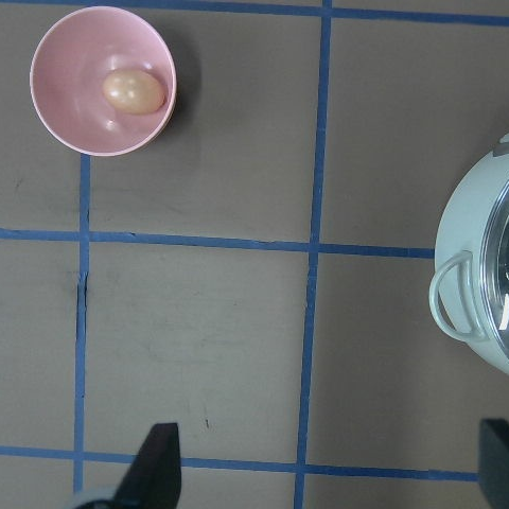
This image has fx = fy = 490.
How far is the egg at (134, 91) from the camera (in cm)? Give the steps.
True size: about 4.3 cm
Opposite edges: (131, 114), (137, 69)
Size in the image = sqrt((137 - 131)^2 + (114 - 69)^2) = 45 px
Distance = focal length * true size / size in the image = 490 * 4.3 / 45 = 46.8 cm
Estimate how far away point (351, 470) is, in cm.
52.4
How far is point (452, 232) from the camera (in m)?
0.453
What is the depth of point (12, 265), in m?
0.514
